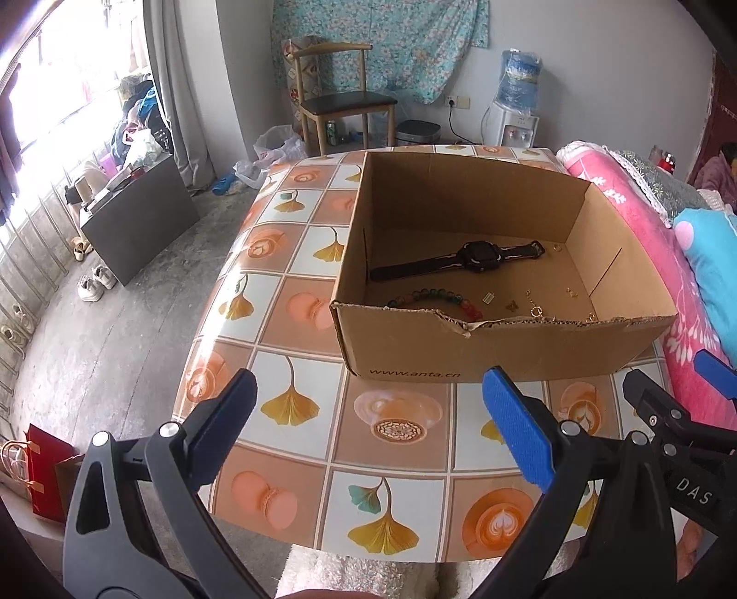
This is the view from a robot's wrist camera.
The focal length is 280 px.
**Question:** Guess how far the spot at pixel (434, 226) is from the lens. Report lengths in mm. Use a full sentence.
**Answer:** The spot at pixel (434, 226) appears at a camera distance of 364 mm.

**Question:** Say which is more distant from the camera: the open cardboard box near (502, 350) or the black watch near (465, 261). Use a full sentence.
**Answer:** Between the open cardboard box near (502, 350) and the black watch near (465, 261), the object deeper in the scene is the black watch.

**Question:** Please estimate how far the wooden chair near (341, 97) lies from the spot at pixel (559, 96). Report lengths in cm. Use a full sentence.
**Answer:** Measured in 3D, the distance from the wooden chair near (341, 97) to the spot at pixel (559, 96) is 147.5 cm.

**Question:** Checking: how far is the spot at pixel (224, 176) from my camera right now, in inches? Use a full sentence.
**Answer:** The spot at pixel (224, 176) lies at roughly 58.0 in from the camera.

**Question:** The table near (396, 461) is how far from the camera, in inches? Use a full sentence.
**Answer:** From the viewpoint of this photo, the table near (396, 461) is 7.9 in away.

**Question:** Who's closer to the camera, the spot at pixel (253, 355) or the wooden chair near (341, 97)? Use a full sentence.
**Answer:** The nearer to the camera, of the spot at pixel (253, 355) and the wooden chair near (341, 97), is the spot at pixel (253, 355).

